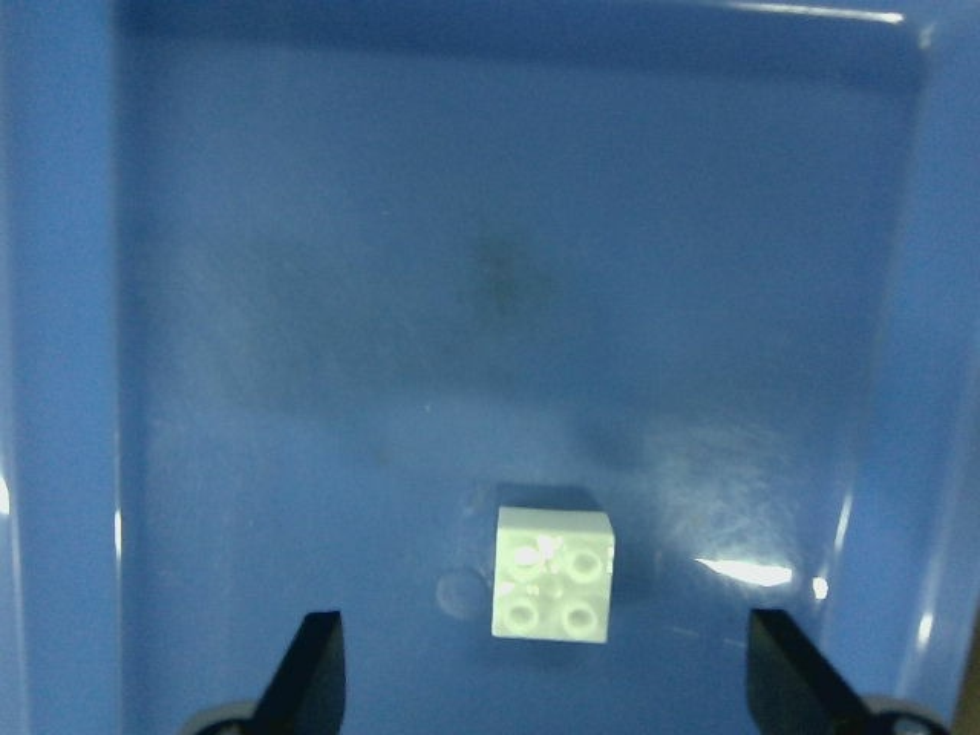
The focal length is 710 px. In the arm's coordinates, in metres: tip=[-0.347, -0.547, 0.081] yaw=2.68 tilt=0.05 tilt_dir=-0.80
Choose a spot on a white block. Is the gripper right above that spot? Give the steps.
White block: at (553, 574)
Where the gripper would land: (545, 534)
Offset right in the picture ≈ 0.003 m
Offset up in the picture ≈ -0.012 m
Picture right, in the arm's axes = (cos(yaw), sin(yaw)) = (cos(2.68), sin(2.68)) = (-0.895, 0.445)
Picture up, in the arm's axes = (-sin(yaw), cos(yaw)) = (-0.445, -0.895)
Move = offset right · picture right + offset up · picture up = 0.003 · (-0.895, 0.445) + (-0.012) · (-0.445, -0.895) = (0.003, 0.012) m
Target = tip + move = (-0.347, -0.547) + (0.003, 0.012) = (-0.344, -0.535) m
Length of the move = √(0.003² + 0.012²) = 0.012 m
Lined up (within 0.02 m)? 0.012 < 0.02, so yes
